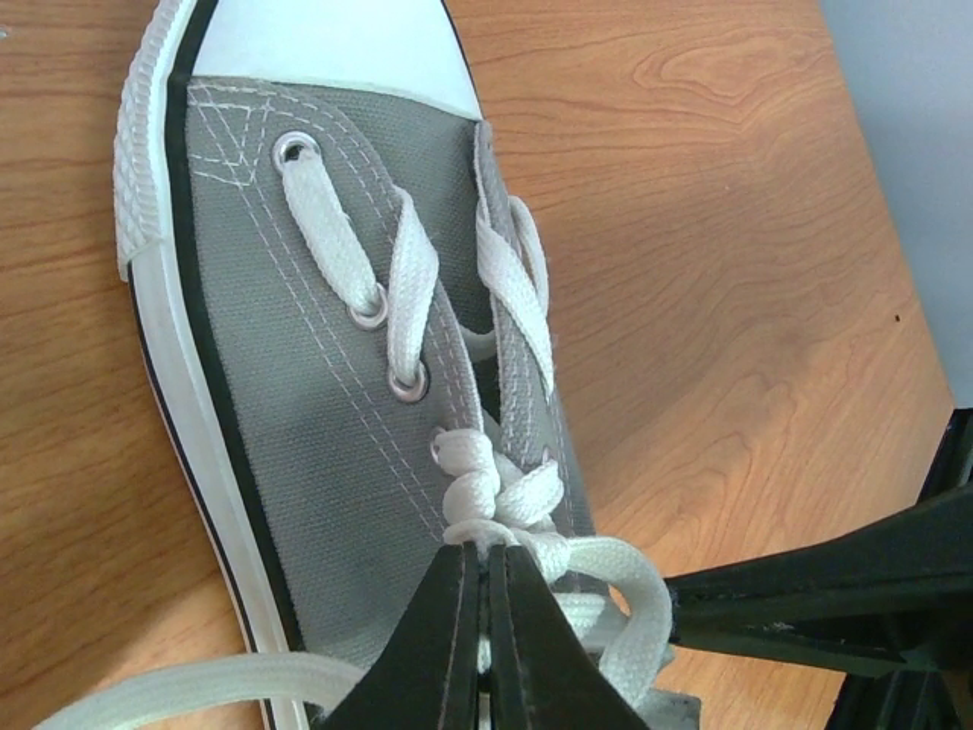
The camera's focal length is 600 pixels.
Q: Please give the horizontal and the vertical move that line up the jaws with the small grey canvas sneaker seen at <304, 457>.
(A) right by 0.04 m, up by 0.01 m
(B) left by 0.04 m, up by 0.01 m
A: B
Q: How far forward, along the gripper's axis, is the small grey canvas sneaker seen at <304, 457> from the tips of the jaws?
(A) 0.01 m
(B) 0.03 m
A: B
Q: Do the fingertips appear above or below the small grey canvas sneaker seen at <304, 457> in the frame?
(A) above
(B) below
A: B
